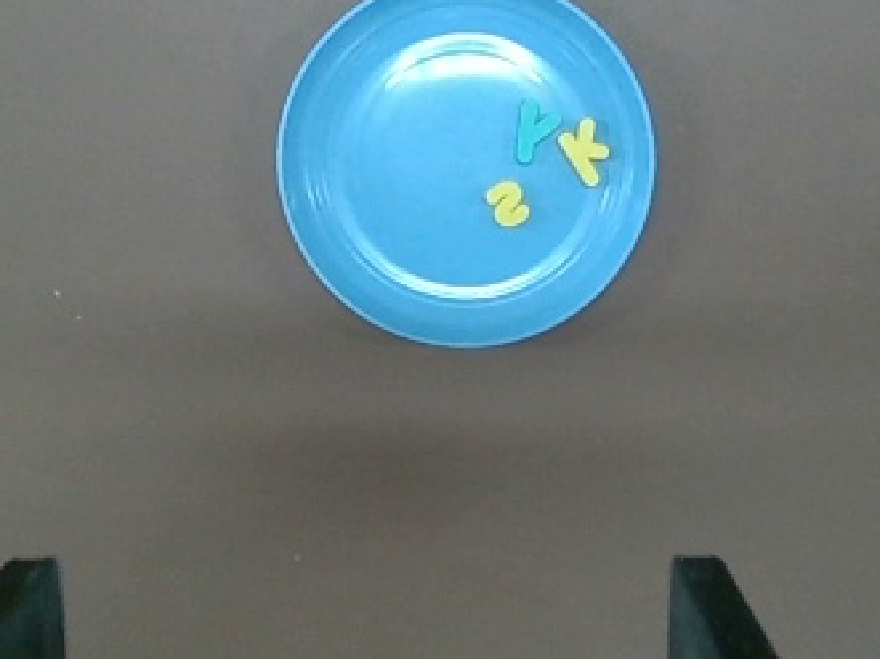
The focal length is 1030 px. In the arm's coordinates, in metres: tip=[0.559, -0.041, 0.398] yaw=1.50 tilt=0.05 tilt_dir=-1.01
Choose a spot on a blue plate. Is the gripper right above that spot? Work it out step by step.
Blue plate: at (458, 203)
Spot straight below the gripper: (442, 219)
Error right in the image ≈ 0.009 m
Error up in the image ≈ 0.009 m
Image right, in the arm's axes = (cos(yaw), sin(yaw)) = (cos(1.50), sin(1.50)) = (0.071, 0.997)
Image up, in the arm's axes = (-sin(yaw), cos(yaw)) = (-0.997, 0.071)
Move = error right × image right + error up × image up = 0.009 × (0.071, 0.997) + 0.009 × (-0.997, 0.071) = (-0.008, 0.010) m
Goal = tip + move = (0.559, -0.041) + (-0.008, 0.010) = (0.551, -0.031) m
Length of the move = √((-0.008)² + 0.010²) = 0.013 m
Lined up (within 0.02 m)? 0.013 < 0.02, so yes
